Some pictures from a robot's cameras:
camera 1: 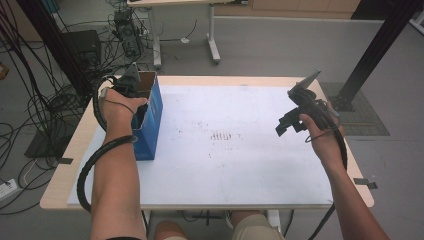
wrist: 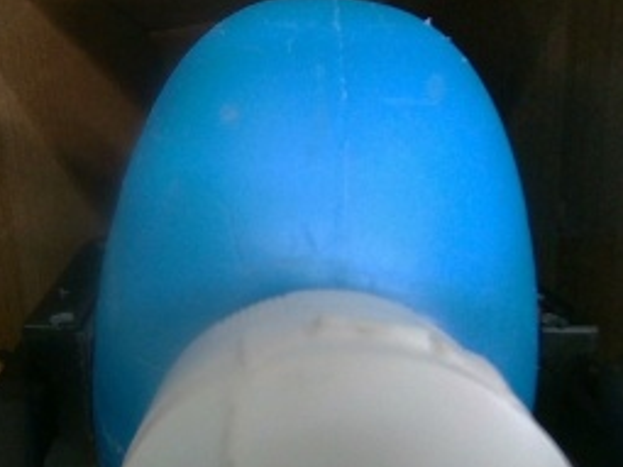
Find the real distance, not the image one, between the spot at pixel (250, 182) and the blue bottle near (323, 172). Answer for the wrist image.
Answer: 1.1 cm
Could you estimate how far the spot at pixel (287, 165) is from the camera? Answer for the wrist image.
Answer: 8.2 cm
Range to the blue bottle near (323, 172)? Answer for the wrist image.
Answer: 8.2 cm
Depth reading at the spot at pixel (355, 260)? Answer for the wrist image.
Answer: 8.1 cm
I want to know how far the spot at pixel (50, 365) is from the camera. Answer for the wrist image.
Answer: 8.1 cm
